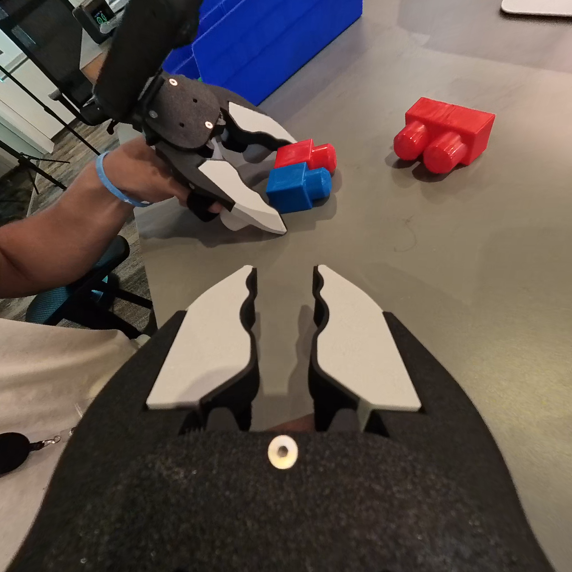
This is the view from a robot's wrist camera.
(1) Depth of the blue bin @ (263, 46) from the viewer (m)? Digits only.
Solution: 0.32
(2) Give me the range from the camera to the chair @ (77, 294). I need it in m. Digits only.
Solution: 0.41
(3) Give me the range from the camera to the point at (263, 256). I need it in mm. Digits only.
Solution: 239
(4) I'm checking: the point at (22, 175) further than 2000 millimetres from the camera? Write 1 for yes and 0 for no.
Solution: 1
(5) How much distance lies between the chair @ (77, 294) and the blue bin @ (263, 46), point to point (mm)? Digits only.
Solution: 475
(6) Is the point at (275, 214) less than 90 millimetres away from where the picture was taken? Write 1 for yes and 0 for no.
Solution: 0
